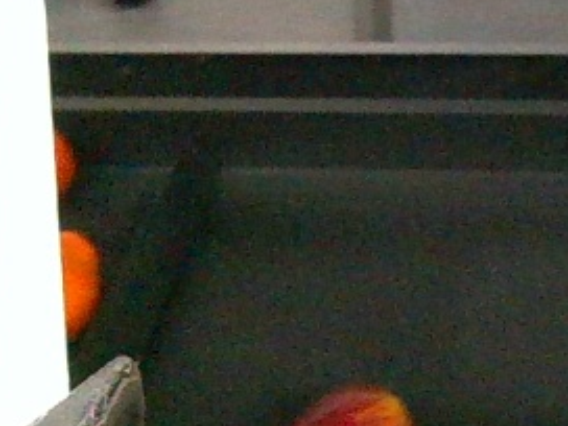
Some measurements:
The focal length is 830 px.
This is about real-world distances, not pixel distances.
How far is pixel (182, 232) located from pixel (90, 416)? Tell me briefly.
approx 54.5 centimetres
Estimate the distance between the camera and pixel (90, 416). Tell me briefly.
8.9 centimetres.
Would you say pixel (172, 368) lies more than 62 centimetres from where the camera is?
no
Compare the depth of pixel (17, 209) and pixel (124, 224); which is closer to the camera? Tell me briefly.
Looks like pixel (17, 209).
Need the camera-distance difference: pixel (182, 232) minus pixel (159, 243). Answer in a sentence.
It's 8.7 centimetres deeper.
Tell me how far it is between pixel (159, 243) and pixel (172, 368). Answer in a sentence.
That's roughly 8.9 centimetres.
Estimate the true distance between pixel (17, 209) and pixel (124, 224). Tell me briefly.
About 32.9 centimetres.
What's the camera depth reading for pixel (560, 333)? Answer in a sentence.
That's 65.1 centimetres.
